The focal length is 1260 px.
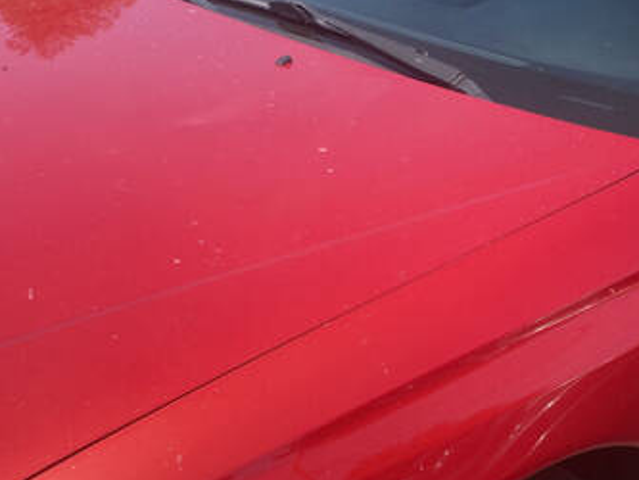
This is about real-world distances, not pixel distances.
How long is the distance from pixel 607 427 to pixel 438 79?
640mm

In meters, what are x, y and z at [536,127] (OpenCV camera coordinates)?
(0.31, -0.16, 1.81)

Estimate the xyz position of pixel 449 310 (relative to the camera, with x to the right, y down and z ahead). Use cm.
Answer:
(15, 8, 148)

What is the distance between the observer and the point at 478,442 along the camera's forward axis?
1.43m

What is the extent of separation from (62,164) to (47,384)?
50 centimetres

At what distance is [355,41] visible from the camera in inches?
81.8

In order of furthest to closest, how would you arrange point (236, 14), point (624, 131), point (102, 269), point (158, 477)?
1. point (236, 14)
2. point (624, 131)
3. point (102, 269)
4. point (158, 477)

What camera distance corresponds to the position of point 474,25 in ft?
6.81

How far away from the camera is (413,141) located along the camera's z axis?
1.78m

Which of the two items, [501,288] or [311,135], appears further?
[311,135]

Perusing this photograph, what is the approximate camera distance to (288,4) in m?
2.20

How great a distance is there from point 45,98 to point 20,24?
1.29 ft

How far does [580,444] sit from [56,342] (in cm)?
64

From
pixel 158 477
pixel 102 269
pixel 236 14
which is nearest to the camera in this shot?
pixel 158 477

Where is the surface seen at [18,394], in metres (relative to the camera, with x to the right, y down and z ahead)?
(-0.31, 0.16, 1.32)

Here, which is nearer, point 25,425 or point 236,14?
point 25,425

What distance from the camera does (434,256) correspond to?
1.54 metres

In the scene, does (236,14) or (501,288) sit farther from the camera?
(236,14)

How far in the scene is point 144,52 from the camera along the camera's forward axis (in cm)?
211

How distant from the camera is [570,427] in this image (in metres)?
1.52

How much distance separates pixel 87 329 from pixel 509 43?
3.05 feet

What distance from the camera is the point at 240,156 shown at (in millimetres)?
1764

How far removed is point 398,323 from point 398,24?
80 cm
